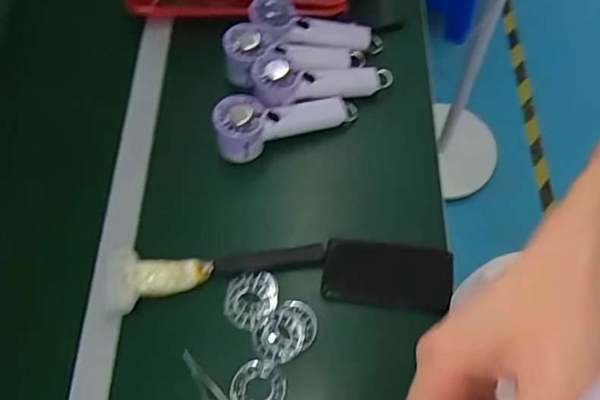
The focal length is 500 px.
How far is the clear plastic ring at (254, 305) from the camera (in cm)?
59.2
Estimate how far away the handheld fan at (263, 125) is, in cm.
68.7
